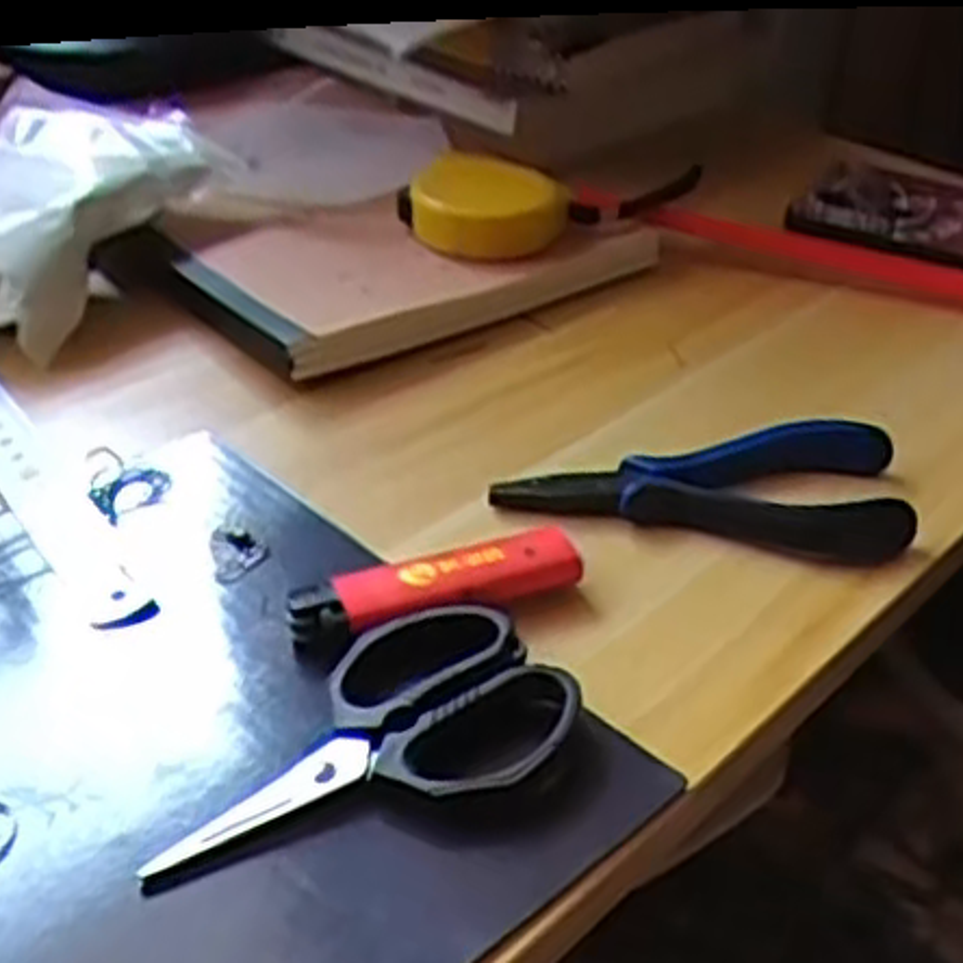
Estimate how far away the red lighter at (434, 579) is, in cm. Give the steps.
Edges: (288, 622), (579, 552)
Actual size parallel to the image plane ~ 7.9 cm
Apparent size = sqrt((579 - 288)**2 + (622 - 552)**2) = 299 px
Focal length ~ 1260 px
Depth = focal length * actual size / apparent size = 1260 * 7.9 / 299 = 33.3 cm
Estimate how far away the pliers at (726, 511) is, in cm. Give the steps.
Edges: (493, 484), (904, 551)
Actual size parallel to the image plane ~ 12.6 cm
Apparent size = sqrt((904 - 493)**2 + (551 - 484)**2) = 416 px
Depth = focal length * actual size / apparent size = 1260 * 12.6 / 416 = 38.2 cm
